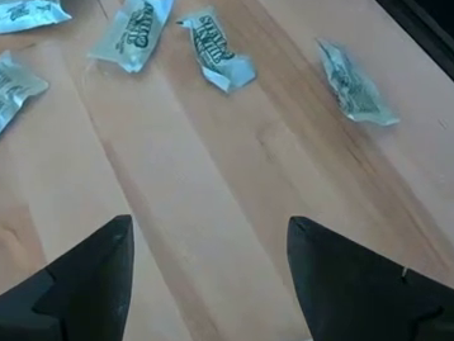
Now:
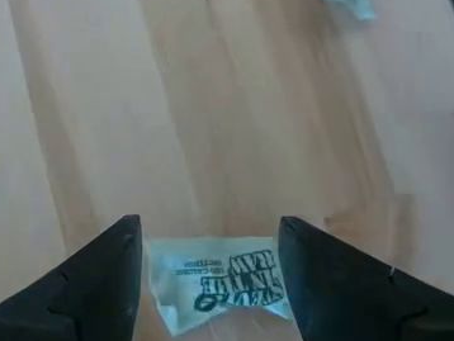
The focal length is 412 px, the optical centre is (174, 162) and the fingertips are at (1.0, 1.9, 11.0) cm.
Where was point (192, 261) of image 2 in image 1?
out of view
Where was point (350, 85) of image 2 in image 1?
[396, 181]
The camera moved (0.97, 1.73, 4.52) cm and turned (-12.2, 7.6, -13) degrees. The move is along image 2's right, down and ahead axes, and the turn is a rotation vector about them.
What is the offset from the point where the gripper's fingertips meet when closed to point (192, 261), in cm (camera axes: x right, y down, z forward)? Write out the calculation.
Same point in image 1: out of view, so can't triangulate
Estimated depth ~ 13.1 cm
Right of the camera = (x - centre x) * depth / focal length = (192 - 174) * 13.1 / 412 = 0.6 cm
Down from the camera = (y - centre y) * depth / focal length = (261 - 162) * 13.1 / 412 = 3.1 cm
From the fingertips = (right, down, depth) - fingertips = (0.6, 3.1, 13.1) - (1.0, 1.9, 11.0) = (-0.4, 1.2, 2.1) cm
Between the fingers? no
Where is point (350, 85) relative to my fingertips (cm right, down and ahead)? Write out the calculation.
Same point in image 1: (396, 181)
Lens distortion: small
With the camera's turn undone = (396, 181) rotated by (12.2, -7.6, 13) degrees = (331, 136)
Parallax in y = 136 - 85 = 51 px
Pixels from centre = 136 - 162 = -26 px
Depth = (focal length * move down - pixels from centre * move ahead) / parallax = (412 * 1.73 - (-26) * 4.52) / 51 = (712.76 - (-117.52)) / 51 = 830.28 / 51 = 16.3 cm
Right of the camera = (x - centre x) * depth / focal length = (350 - 174) * 16.3 / 412 = 7.0 cm
Down from the camera = (y - centre y) * depth / focal length = (85 - 162) * 16.3 / 412 = -3.0 cm
From the fingertips = (right, down, depth) - fingertips = (7.0, -3.0, 16.3) - (1.0, 1.9, 11.0) = (6.0, -4.9, 5.3) cm
Between the fingers? no
